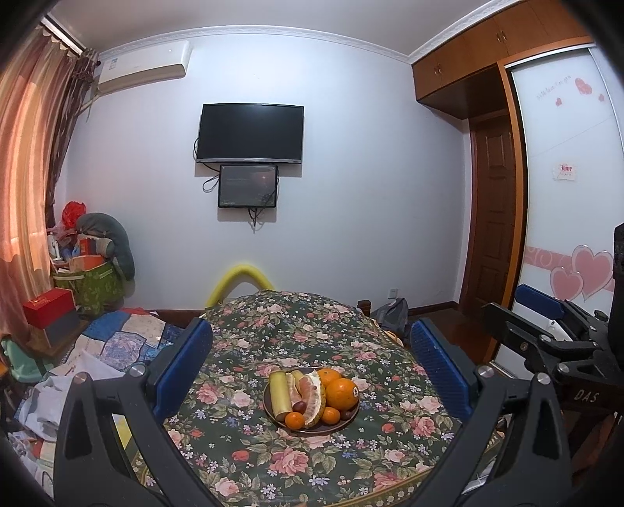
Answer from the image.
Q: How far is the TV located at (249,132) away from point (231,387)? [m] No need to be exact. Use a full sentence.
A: Taking depth into account, the TV located at (249,132) and point (231,387) are 1.5 metres apart.
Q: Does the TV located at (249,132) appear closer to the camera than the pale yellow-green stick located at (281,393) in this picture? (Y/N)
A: N
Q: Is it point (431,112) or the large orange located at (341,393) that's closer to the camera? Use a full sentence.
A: Point (431,112) and the large orange located at (341,393) differ in depth, and the closer of them is the large orange located at (341,393).
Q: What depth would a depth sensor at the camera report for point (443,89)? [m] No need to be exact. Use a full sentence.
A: The depth of point (443,89) is 1.4 metres.
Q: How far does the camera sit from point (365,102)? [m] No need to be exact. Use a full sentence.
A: The depth of point (365,102) is 1.7 metres.
